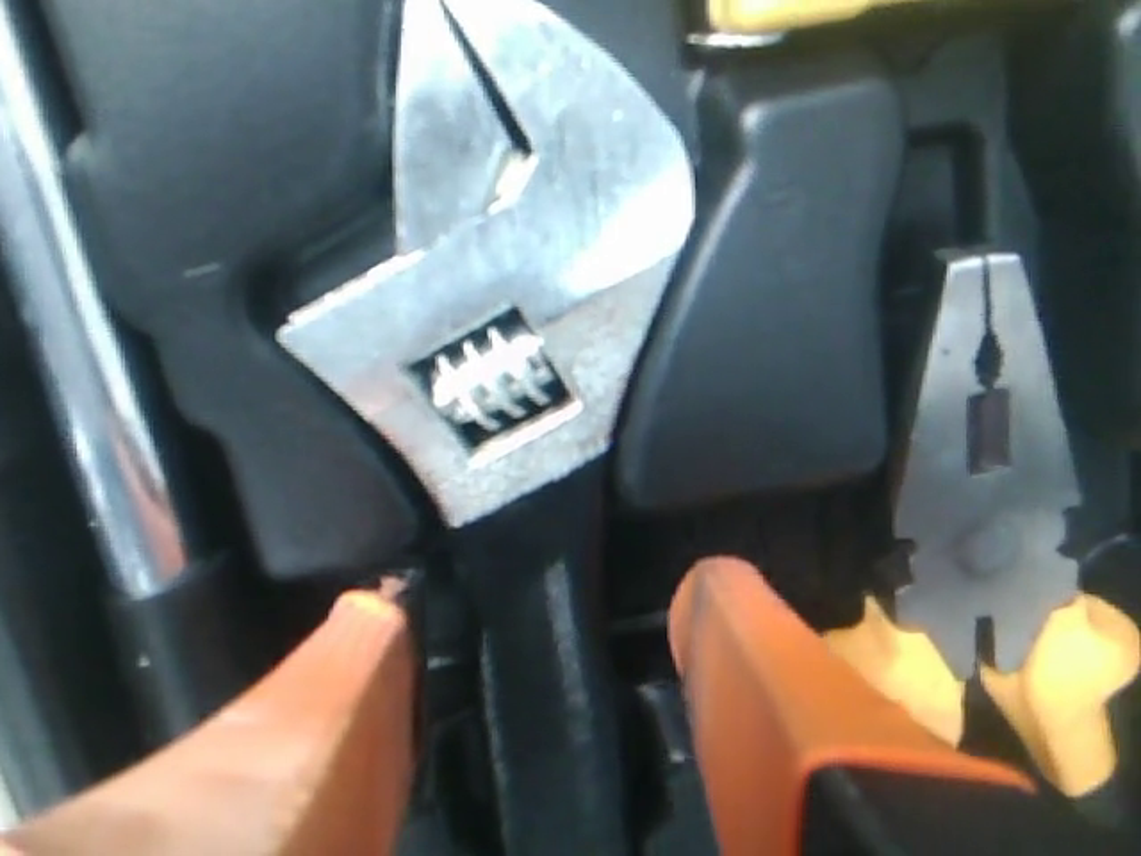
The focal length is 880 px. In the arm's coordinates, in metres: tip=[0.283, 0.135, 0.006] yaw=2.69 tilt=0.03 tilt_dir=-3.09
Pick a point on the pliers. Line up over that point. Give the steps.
Pliers: pixel (990, 482)
Going straight down, the gripper lands at: (563, 617)
Error right in the picture: about 0.060 m
Error up in the picture: about 0.019 m
Picture right, in the arm's axes = (cos(yaw), sin(yaw)) = (cos(2.69), sin(2.69)) = (-0.900, 0.436)
Picture up, in the arm's axes = (-sin(yaw), cos(yaw)) = (-0.436, -0.900)
Move = error right * picture right + error up * picture up = 0.060 * (-0.900, 0.436) + 0.019 * (-0.436, -0.900) = (-0.062, 0.009) m
Goal = tip + move = (0.283, 0.135) + (-0.062, 0.009) = (0.221, 0.144) m
Distance to move = sqrt((-0.062)^2 + 0.009^2) = 0.063 m
Lined up to begin with (within 0.02 m)? 0.063 >= 0.02, so no
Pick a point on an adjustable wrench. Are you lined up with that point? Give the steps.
Adjustable wrench: pixel (491, 357)
Going straight down, the gripper lands at: (563, 617)
Error right in the picture: about -0.009 m
Error up in the picture: about 0.038 m
Picture right, in the arm's axes = (cos(yaw), sin(yaw)) = (cos(2.69), sin(2.69)) = (-0.900, 0.436)
Picture up, in the arm's axes = (-sin(yaw), cos(yaw)) = (-0.436, -0.900)
Move = error right * picture right + error up * picture up = -0.009 * (-0.900, 0.436) + 0.038 * (-0.436, -0.900) = (-0.008, -0.038) m
Goal = tip + move = (0.283, 0.135) + (-0.008, -0.038) = (0.275, 0.097) m
Distance to move = sqrt((-0.008)^2 + (-0.038)^2) = 0.039 m
Lined up (within 0.02 m)? 0.039 >= 0.02, so no
